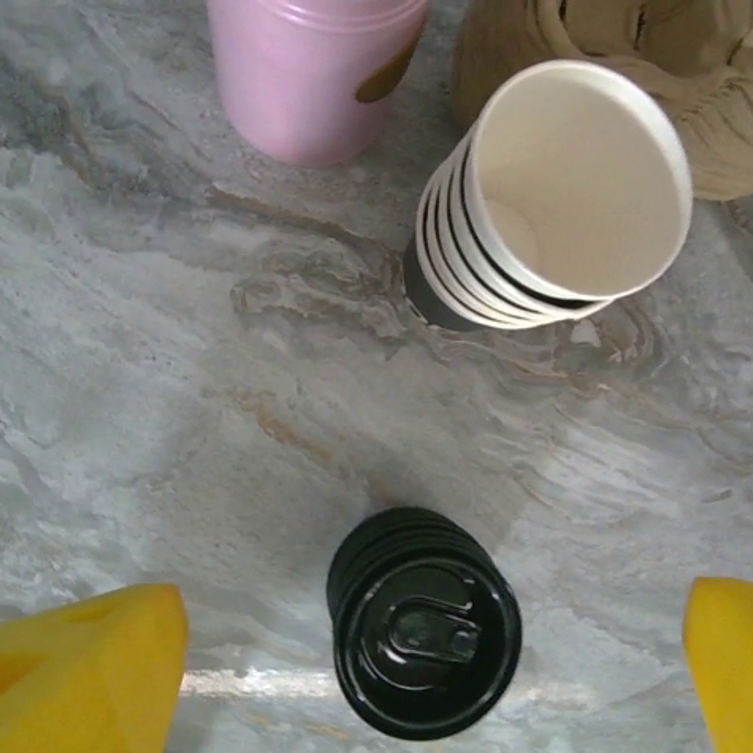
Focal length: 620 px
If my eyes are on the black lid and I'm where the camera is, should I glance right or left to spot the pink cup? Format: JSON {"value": "left"}
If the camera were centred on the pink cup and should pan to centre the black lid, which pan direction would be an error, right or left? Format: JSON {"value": "left"}
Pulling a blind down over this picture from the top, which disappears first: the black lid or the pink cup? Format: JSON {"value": "the pink cup"}
